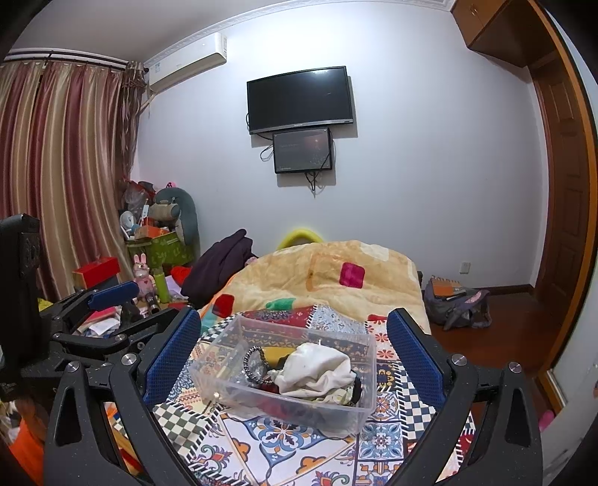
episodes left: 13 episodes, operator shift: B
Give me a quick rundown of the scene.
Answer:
It's an indoor room with pale walls, striped curtains on the left and a brown door on the right. A bed with a yellowish blanket sits behind a patterned cloth, and a cluttered pile of stuff is off to the left. Black gripper parts with blue pads show in the foreground.
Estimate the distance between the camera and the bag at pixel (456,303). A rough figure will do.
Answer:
~111 centimetres
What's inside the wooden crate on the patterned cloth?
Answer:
It's actually a clear plastic bin, and it holds a bundle of cloth items, including a white one on top.
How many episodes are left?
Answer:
There are 13 episodes left.
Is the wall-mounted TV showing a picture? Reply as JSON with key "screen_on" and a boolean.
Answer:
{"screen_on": false}
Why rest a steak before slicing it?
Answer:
Resting lets the juices settle back into the meat so fewer run out when you cut it.
